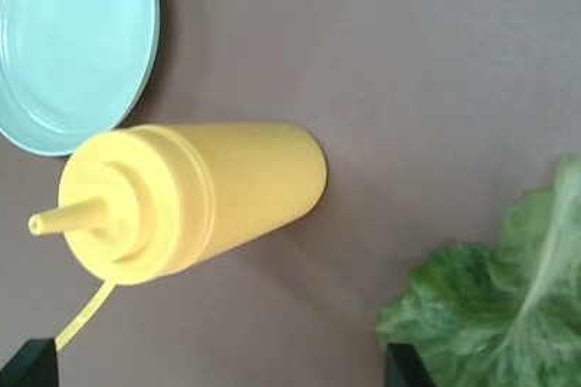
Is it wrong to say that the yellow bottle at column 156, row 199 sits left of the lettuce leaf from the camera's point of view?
No
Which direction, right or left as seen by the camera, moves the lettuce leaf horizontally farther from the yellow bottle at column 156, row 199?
Right
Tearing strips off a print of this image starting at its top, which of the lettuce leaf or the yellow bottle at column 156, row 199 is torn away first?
The yellow bottle
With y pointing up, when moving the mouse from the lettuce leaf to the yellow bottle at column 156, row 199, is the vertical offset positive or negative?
Positive
